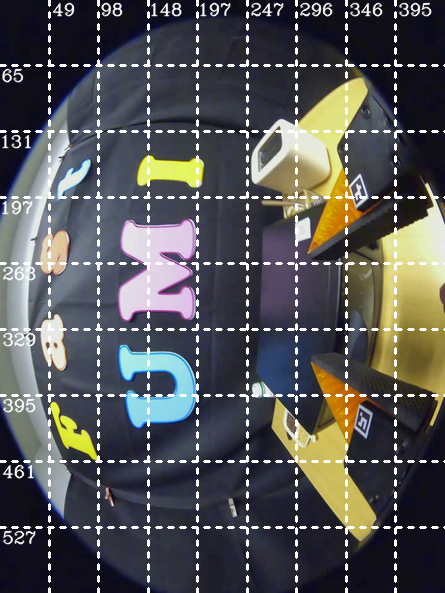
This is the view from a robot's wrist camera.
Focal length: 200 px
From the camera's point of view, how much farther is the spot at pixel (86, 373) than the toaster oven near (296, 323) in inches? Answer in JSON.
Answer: {"value_in": 13}
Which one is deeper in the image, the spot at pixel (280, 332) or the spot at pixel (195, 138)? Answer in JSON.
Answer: {"value": "spot at pixel (195, 138)"}
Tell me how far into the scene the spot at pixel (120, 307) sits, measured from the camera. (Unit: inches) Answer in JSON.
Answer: {"value_in": 27}
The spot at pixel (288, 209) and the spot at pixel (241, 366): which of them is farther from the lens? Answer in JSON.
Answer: {"value": "spot at pixel (241, 366)"}
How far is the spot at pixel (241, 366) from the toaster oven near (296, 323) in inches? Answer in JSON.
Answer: {"value_in": 22}
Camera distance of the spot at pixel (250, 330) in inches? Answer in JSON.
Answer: {"value_in": 32}
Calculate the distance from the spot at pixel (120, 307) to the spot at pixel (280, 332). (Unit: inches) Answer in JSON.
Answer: {"value_in": 26}
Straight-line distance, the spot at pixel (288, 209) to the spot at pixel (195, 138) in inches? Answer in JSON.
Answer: {"value_in": 29}
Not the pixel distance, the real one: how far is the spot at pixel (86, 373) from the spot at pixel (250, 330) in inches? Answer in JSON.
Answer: {"value_in": 33}
